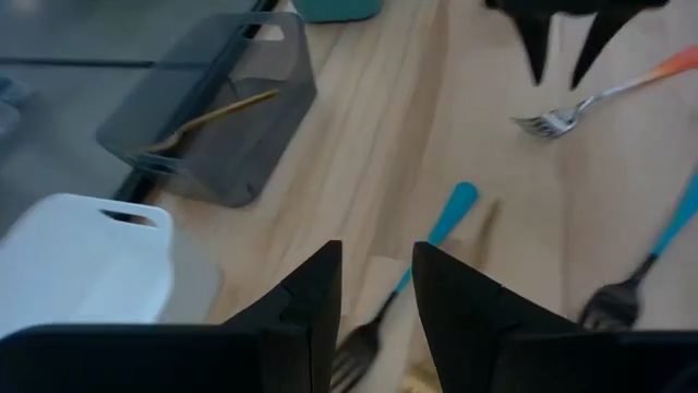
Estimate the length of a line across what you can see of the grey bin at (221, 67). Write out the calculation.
True size ≈ 16.3 cm
Edges: (163, 57), (290, 141)
Apparent size = sqrt((290 - 163)^2 + (141 - 57)^2) = 152 px
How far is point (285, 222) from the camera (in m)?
0.32
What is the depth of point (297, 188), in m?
0.33
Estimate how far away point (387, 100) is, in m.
0.37
